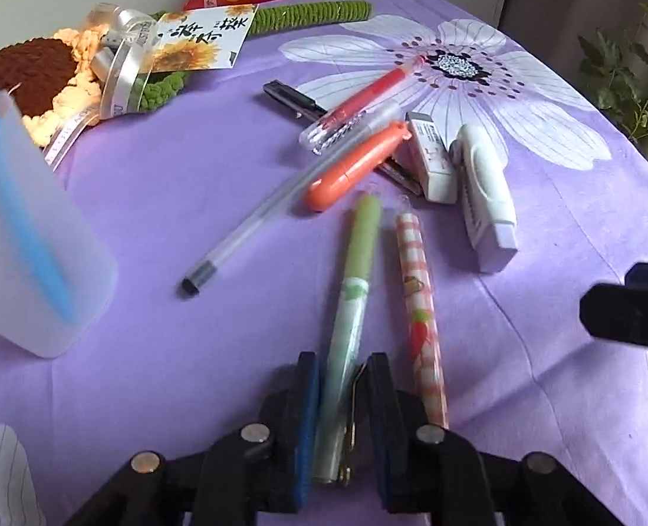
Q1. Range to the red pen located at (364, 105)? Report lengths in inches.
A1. 7.6 inches, roughly.

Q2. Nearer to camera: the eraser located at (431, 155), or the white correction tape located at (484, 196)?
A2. The white correction tape, it seems.

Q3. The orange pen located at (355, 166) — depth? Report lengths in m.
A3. It's roughly 0.163 meters from the lens.

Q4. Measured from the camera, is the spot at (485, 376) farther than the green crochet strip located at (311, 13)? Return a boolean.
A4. false

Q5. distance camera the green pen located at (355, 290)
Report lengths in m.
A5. Roughly 0.137 meters from the viewpoint.

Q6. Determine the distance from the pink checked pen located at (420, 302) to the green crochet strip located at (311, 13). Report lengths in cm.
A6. 27.7 centimeters

